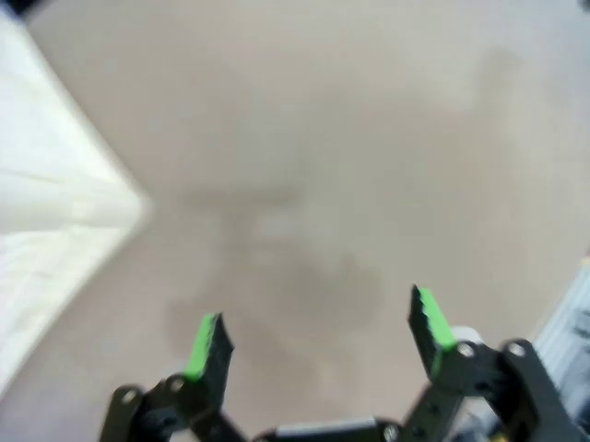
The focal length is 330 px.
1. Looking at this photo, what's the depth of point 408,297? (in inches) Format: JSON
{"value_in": 9.8}
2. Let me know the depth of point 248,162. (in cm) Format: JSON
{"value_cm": 23.2}
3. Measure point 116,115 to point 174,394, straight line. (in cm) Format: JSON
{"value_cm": 21.3}
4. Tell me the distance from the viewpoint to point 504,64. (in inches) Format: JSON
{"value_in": 10.3}
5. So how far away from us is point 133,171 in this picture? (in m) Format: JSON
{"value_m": 0.221}
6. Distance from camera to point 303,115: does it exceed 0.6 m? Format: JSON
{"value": false}
